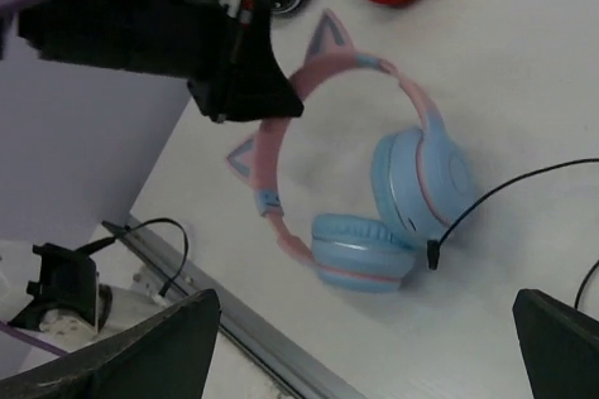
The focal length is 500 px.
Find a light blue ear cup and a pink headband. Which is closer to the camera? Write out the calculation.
Light blue ear cup: at (360, 256), depth: about 35.2 cm
Pink headband: at (332, 56), depth: about 42.7 cm
Depths: 35.2 < 42.7
Closer: light blue ear cup
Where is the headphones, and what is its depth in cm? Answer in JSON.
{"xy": [422, 182], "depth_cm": 32.5}
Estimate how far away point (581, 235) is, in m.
0.346
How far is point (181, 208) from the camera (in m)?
0.686
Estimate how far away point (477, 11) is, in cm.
48.5
